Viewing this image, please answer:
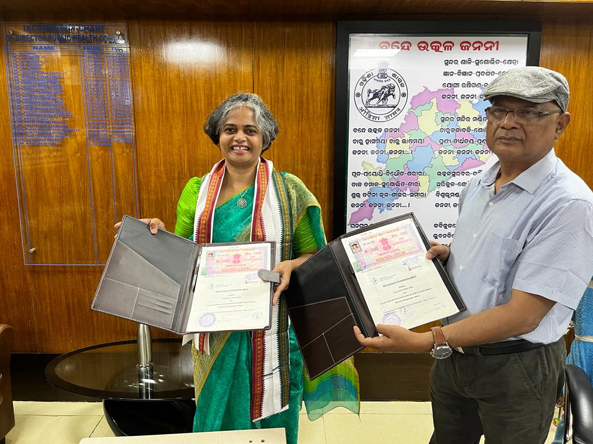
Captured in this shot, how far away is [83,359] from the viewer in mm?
2289

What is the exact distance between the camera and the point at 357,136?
8.16 ft

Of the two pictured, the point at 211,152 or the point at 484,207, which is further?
the point at 211,152

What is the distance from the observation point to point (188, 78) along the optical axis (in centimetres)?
244

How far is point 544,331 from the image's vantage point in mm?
1129

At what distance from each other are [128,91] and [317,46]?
1161mm

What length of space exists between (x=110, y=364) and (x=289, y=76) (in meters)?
1.93

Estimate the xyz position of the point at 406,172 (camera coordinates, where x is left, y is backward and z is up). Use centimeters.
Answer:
(-68, -253, 31)

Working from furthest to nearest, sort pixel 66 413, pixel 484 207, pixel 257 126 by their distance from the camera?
pixel 66 413
pixel 257 126
pixel 484 207

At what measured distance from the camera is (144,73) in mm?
2436

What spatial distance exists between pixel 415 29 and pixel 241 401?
7.06 feet

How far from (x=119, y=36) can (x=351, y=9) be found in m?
1.35

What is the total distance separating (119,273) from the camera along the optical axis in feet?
4.26

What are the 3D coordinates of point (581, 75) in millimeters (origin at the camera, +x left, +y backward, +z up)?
(-1695, -2432, 874)

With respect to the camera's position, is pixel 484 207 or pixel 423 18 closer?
pixel 484 207

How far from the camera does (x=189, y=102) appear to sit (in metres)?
2.46

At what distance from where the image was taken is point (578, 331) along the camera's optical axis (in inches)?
62.6

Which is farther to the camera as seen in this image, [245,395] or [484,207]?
[245,395]

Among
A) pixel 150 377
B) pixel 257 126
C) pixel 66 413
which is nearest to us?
pixel 257 126

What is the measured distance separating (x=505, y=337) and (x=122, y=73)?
2.40 meters

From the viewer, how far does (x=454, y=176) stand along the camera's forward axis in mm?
2531

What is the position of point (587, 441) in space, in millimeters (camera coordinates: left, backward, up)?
(-804, -1129, -609)

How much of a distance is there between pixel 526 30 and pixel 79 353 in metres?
3.16
